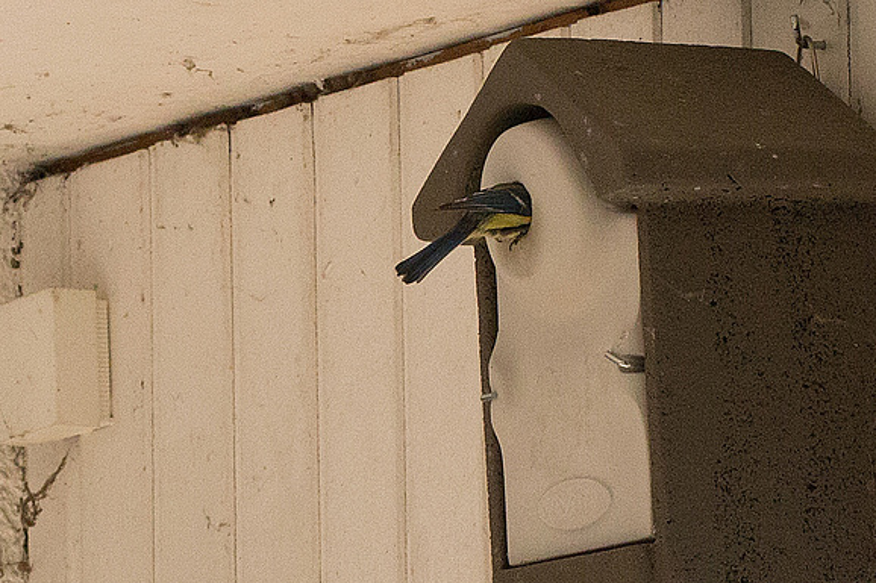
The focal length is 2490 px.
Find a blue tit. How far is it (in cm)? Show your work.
Position in the image: (475, 226)
Edge pixels: (397, 274), (528, 193)
Size in the image = √((528 - 397)² + (274 - 193)²) = 154 px
Actual size ≈ 10.4 cm
Depth = focal length · actual size / size in the image = 2490 · 10.4 / 154 = 168.2 cm
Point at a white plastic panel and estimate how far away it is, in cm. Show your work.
Position in the image: (567, 359)
Edge pixels: (552, 120), (579, 550)
Size in the image = √((579 - 552)² + (550 - 120)²) = 431 px
Actual size ≈ 29.0 cm
Depth = focal length · actual size / size in the image = 2490 · 29.0 / 431 = 167.5 cm
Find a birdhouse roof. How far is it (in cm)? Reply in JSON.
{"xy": [672, 124], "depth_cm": 163.4}
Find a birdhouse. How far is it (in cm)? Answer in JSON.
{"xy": [685, 335], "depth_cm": 163.0}
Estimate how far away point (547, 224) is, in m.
1.675
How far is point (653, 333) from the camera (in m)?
1.621
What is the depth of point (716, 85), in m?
1.710
